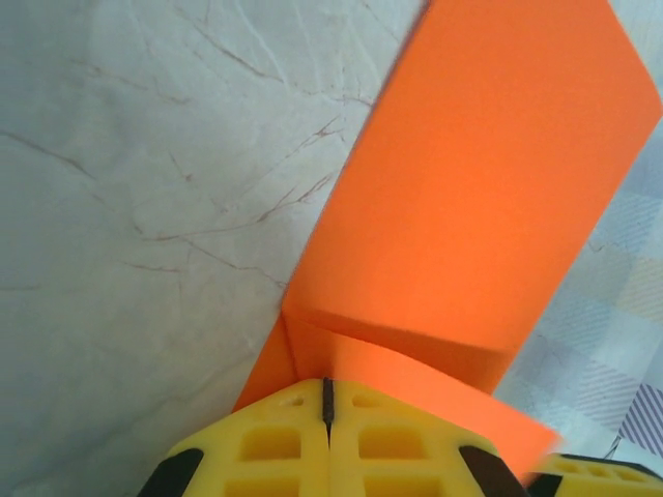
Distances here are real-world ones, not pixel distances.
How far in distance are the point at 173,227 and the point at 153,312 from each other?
14 millimetres

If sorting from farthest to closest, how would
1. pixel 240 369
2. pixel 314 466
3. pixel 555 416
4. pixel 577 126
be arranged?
pixel 555 416
pixel 577 126
pixel 240 369
pixel 314 466

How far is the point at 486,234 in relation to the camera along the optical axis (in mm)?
117

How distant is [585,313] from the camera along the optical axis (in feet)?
0.761

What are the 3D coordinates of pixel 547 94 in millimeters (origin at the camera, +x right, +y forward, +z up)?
(63, 114, 44)

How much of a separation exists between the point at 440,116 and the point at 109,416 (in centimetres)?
8.5

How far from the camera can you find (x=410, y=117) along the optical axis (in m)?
0.084

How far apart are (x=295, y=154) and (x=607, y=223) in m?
0.198

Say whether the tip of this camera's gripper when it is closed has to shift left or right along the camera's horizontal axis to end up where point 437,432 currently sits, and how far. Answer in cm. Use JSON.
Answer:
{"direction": "right", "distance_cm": 1.8}

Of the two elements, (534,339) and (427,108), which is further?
(534,339)

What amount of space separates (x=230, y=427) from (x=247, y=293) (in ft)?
0.075

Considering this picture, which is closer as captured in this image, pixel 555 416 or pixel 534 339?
pixel 534 339

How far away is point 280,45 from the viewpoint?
0.062 m

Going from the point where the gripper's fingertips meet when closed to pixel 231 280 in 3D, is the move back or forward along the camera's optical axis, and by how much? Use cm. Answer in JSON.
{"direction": "back", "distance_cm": 2.3}

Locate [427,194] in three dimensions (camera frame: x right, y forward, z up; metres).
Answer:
(0.023, 0.094, 0.013)

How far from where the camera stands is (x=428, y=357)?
4.65 inches

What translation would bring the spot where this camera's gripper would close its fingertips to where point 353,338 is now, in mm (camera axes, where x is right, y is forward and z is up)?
(6, 1, 15)

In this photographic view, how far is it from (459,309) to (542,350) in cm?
11.1

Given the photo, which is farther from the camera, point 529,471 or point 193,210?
point 529,471

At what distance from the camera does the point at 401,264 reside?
0.096 meters

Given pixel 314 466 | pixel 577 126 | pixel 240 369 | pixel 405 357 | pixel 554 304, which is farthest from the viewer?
pixel 554 304

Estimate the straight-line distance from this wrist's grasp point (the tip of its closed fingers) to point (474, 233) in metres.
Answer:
0.060

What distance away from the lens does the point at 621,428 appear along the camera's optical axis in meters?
0.568

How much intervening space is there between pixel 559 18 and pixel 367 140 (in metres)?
0.073

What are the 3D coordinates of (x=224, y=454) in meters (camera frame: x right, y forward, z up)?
(-0.015, 0.061, -0.031)

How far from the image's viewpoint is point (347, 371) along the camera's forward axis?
95mm

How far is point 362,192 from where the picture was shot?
0.082 m
